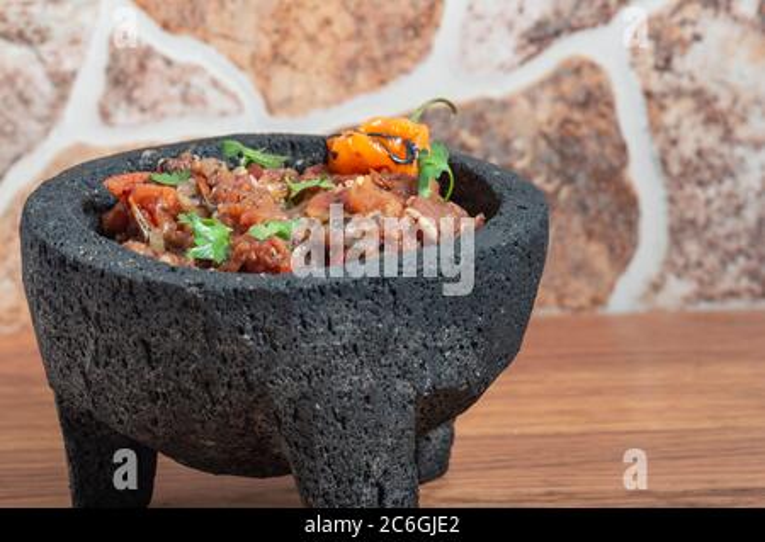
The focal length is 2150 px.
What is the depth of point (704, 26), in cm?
106.6
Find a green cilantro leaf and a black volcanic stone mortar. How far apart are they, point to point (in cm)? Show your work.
Green cilantro leaf: pixel (252, 155), depth ≈ 84.9 cm
Black volcanic stone mortar: pixel (271, 345), depth ≈ 73.2 cm
Gap in the image plane ≈ 7.2 cm
Depth gap = 84.9 - 73.2 = 11.7 cm
Distance = √(gap in the image plane² + depth gap²) = √(7.2² + 11.7²) = 13.7 cm
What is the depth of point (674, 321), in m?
1.084
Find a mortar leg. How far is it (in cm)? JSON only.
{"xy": [352, 444], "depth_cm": 75.0}
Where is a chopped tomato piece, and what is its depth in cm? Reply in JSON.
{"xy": [126, 182], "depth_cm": 82.1}
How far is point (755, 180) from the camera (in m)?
1.093
